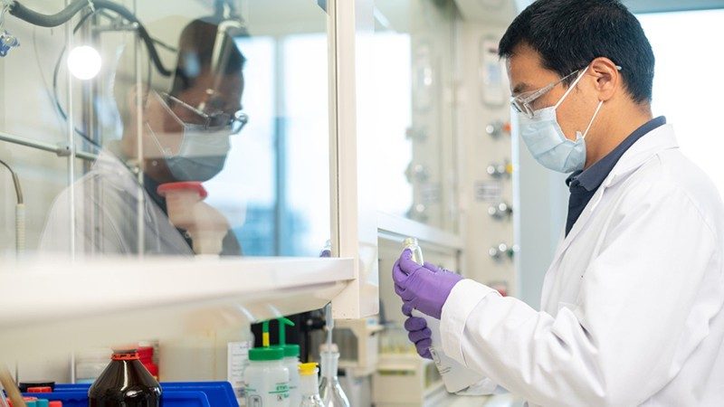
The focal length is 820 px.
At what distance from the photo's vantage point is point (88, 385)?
4.11ft

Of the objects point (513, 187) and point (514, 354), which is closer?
point (514, 354)

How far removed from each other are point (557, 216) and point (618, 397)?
7.62 ft

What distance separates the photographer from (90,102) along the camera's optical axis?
1445mm

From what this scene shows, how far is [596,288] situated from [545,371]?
15cm

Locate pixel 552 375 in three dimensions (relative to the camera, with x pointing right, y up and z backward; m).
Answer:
(0.29, -0.26, -1.24)

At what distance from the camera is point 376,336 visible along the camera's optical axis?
8.79 feet

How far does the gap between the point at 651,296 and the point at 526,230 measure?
2195 mm

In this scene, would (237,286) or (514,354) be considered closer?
(237,286)

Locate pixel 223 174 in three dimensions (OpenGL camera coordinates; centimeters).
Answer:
(-21, 4, -124)

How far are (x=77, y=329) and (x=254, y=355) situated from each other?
111cm

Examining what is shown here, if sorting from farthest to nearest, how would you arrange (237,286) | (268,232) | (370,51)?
1. (370,51)
2. (268,232)
3. (237,286)

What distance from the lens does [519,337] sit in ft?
4.14

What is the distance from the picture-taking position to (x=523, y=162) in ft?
11.3

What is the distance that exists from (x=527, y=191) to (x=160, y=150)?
7.79ft

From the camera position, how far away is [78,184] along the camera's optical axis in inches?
48.8

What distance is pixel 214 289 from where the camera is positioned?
0.58 m

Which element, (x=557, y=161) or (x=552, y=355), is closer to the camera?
(x=552, y=355)

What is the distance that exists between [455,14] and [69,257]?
2.83 metres

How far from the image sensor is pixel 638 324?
1.20m

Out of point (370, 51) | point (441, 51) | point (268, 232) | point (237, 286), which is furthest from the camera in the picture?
point (441, 51)

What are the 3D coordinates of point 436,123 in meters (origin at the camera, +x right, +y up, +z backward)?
(0.27, 0.29, -2.99)

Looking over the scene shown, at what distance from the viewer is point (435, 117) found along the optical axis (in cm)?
298
